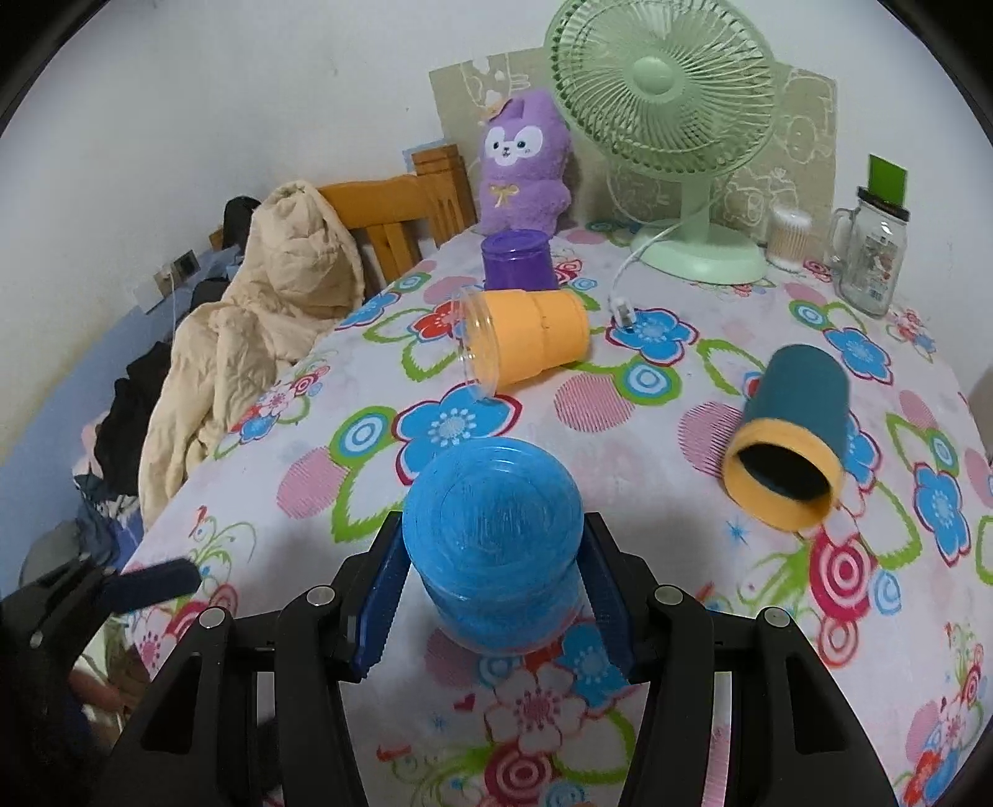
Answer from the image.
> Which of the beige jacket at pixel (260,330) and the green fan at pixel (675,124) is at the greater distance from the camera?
The beige jacket
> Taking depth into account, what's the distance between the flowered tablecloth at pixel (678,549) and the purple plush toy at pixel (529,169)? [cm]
46.0 cm
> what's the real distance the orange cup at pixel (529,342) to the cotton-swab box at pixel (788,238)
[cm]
38.5 cm
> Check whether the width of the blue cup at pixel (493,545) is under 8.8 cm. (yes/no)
Yes
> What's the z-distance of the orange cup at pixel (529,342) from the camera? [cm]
23.1 cm
